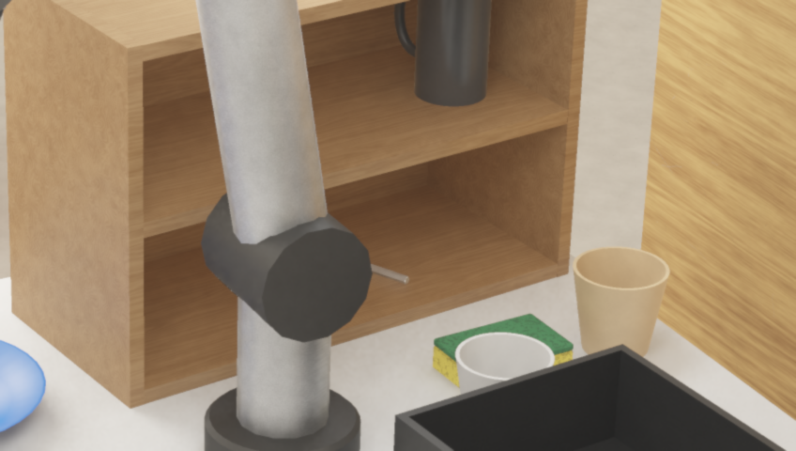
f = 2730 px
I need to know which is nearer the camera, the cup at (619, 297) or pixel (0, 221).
cup at (619, 297)
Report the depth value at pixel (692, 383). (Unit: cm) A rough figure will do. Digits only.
234
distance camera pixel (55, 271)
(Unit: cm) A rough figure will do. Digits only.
232
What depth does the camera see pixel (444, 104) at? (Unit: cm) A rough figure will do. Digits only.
244
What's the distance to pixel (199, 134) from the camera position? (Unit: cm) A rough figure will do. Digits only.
236
